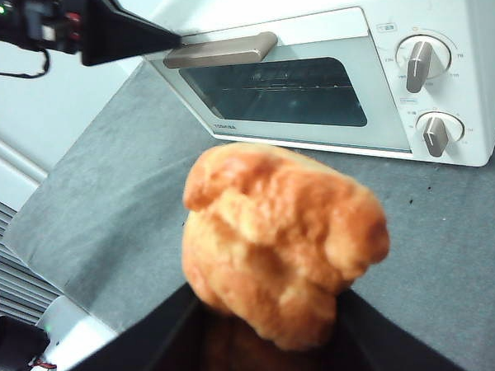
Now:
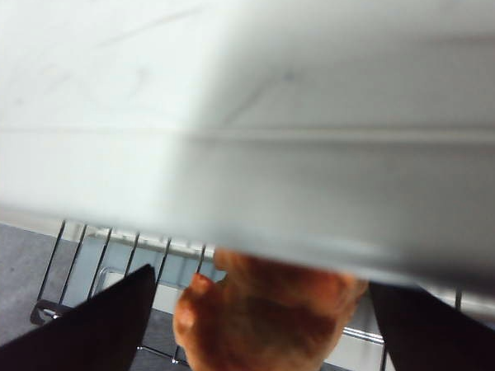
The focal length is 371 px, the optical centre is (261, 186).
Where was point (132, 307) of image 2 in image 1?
on the gripper
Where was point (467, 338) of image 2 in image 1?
on the gripper
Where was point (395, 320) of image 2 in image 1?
on the gripper
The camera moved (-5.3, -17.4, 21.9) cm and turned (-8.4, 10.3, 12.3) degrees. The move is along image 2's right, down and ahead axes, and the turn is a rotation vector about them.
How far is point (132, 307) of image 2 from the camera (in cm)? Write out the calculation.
Match in image 1: it moves with the camera, so can't triangulate
Depth by eye ≈ 10.4 cm
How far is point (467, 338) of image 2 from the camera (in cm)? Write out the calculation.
Match in image 1: it moves with the camera, so can't triangulate
Depth by eye ≈ 7.6 cm
